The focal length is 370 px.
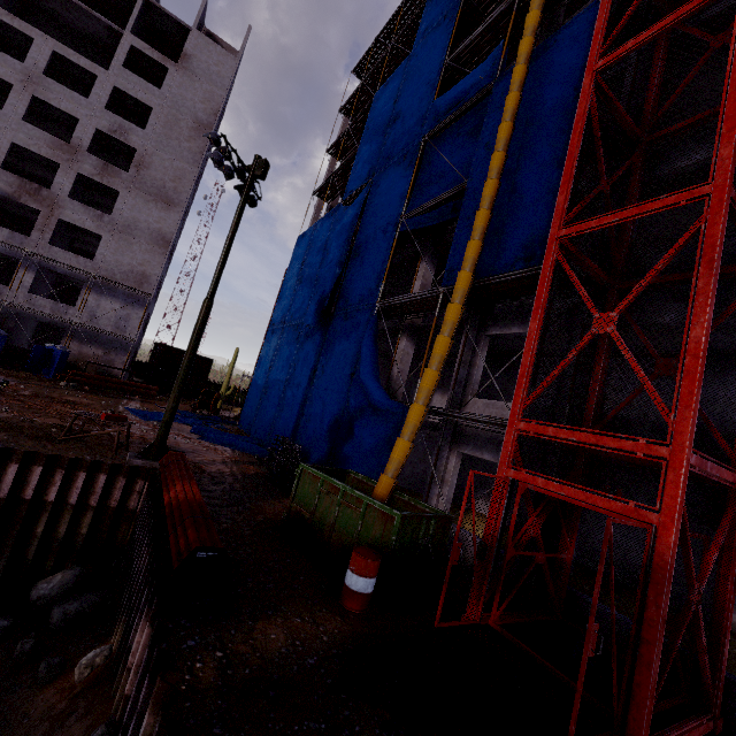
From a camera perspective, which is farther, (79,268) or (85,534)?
(79,268)

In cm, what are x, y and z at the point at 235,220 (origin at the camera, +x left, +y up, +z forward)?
(476, 530, 1319)

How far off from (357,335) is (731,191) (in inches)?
481

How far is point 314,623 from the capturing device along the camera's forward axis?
5.76 meters

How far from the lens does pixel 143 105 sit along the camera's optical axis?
106ft

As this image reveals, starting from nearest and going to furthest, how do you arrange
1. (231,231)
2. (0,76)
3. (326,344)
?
(231,231)
(326,344)
(0,76)

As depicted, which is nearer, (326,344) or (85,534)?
(85,534)

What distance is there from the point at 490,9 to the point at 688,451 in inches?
931

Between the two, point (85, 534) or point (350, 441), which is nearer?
point (85, 534)

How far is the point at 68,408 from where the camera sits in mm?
17625

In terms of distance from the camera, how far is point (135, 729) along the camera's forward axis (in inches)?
167

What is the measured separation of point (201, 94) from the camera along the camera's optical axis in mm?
33344

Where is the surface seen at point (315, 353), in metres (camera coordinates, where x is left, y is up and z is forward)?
(2.76, 0.76, 19.42)

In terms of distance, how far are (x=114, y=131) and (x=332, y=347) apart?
1149 inches

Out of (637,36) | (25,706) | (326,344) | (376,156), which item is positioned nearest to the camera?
(25,706)

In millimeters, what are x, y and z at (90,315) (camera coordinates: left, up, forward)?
(22334, 4208, 29594)

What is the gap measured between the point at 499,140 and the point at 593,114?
3.70 meters

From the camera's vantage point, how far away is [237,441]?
1917cm

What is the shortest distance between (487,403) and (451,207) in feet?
25.2

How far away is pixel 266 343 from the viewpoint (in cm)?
2842

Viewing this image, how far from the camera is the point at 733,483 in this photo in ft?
19.6

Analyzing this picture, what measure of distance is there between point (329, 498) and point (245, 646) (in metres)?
3.93

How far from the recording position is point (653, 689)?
4477 millimetres
